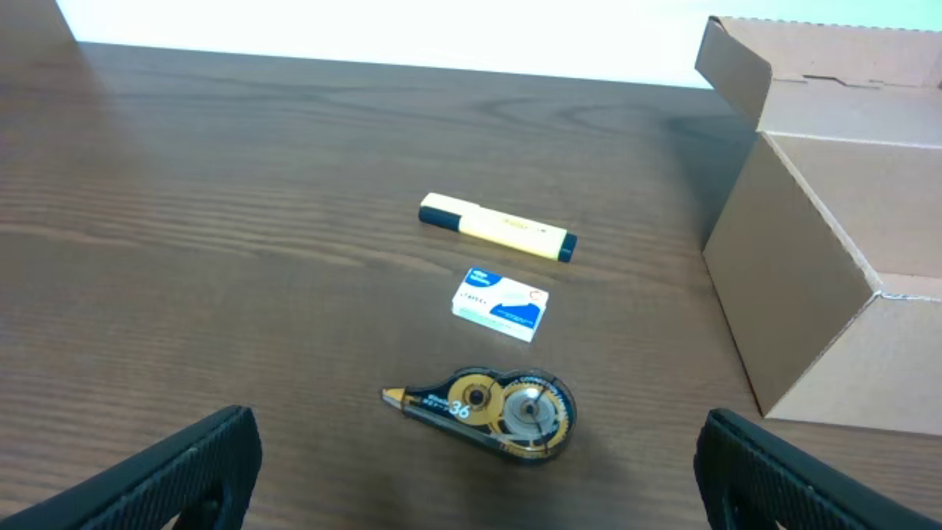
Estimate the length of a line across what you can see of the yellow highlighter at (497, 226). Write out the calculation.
Real size ~ 11.6 cm
Edge pixels: (420, 204), (573, 248)
Size in the image = sqrt((573 - 420)**2 + (248 - 204)**2) = 159 px
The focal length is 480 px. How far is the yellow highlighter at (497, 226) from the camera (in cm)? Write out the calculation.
Depth = focal length * real size / size in the image = 480 * 11.6 / 159 = 35.0 cm
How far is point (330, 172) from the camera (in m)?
0.41
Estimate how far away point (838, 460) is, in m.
0.24
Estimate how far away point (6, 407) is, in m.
0.24
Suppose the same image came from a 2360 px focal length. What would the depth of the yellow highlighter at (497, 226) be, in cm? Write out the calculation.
Depth = focal length * real size / size in the image = 2360 * 11.6 / 159 = 172.2 cm
